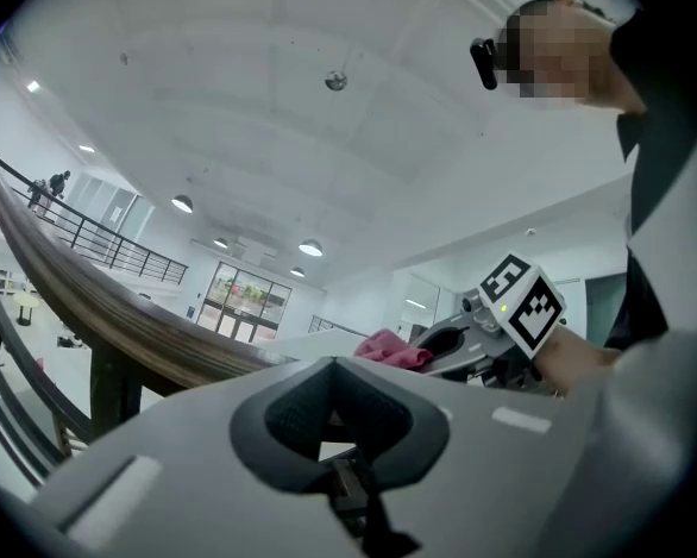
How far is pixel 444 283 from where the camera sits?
10.722ft

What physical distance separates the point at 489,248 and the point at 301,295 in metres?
5.614

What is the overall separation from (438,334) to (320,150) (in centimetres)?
305.2

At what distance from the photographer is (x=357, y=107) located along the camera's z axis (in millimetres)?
1683

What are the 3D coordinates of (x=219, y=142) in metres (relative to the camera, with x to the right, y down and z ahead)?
(-2.301, -2.495, 2.254)

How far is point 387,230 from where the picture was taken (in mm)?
2969

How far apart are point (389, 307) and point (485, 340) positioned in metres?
2.666

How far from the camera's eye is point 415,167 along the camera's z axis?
2.327 meters

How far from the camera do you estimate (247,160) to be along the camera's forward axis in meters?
2.665

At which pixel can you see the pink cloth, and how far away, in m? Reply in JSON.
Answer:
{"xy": [391, 350], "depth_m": 0.188}

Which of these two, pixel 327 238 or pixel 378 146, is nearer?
pixel 378 146

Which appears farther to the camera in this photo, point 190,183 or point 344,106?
point 190,183

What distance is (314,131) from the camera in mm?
2091

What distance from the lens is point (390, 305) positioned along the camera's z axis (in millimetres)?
2764

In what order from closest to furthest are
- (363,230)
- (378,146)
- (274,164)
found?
(378,146) < (274,164) < (363,230)

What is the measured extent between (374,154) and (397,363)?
9.482 ft

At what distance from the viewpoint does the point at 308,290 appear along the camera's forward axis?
250.71 inches

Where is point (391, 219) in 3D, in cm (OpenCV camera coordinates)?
(75.2, -101.4, 294.4)

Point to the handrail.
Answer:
(98, 313)
